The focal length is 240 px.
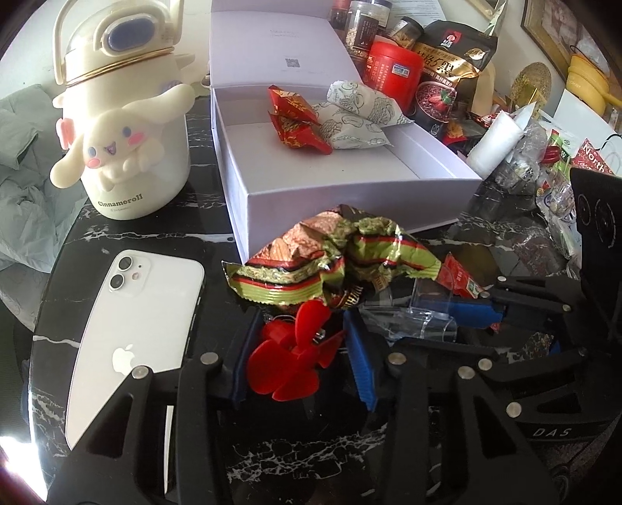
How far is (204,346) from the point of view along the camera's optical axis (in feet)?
0.373

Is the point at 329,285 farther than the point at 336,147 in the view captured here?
No

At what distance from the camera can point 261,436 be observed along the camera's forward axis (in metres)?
0.089

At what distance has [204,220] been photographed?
0.554 feet

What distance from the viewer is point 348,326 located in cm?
10.4

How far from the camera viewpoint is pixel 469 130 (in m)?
0.343

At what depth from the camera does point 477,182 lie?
17.8cm

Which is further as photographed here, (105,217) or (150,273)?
(105,217)

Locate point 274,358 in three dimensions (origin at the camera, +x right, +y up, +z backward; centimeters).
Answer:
(-1.1, -4.3, -8.6)

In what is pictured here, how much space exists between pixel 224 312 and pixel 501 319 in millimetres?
173

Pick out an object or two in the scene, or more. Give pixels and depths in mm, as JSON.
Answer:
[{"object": "crinkled snack bag", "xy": [331, 260], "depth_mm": 95}, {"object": "red plastic clip", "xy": [289, 357], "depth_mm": 89}, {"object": "Cinnamoroll bottle", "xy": [128, 128], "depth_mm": 88}, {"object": "white phone", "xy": [136, 342], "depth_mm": 98}, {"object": "open white box", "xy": [350, 194], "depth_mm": 128}]

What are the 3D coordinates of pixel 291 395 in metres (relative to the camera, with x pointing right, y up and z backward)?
(-0.005, -0.064, -0.090)

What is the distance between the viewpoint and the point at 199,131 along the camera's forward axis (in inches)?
10.32

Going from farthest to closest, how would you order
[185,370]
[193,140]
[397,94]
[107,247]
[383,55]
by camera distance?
[397,94] → [383,55] → [193,140] → [107,247] → [185,370]

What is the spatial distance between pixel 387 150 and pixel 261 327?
0.927 ft

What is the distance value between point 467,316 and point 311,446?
0.117 meters

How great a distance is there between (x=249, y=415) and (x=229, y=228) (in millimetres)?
124

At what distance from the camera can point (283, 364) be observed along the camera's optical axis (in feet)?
0.286
